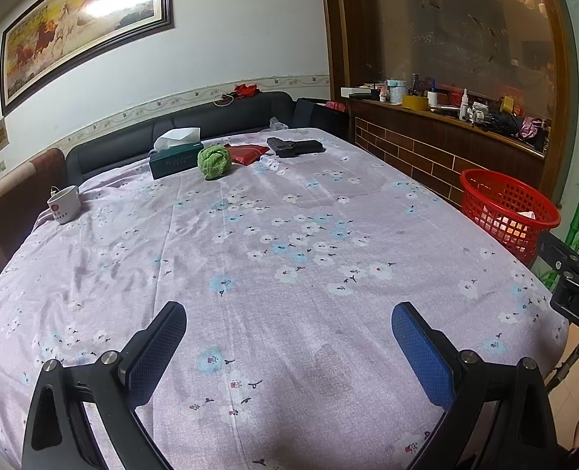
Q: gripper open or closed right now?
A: The gripper is open.
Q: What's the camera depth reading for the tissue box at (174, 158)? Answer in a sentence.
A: It's 526 mm away.
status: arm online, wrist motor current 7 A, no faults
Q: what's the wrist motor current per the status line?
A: The wrist motor current is 7 A.
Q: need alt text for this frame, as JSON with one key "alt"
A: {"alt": "Wrist camera view of a wide surface covered in pale floral fabric, with a few small items at the far end and a framed picture on the wall"}
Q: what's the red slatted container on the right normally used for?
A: holding or carrying small items
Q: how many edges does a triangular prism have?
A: A triangular prism has nine edges.
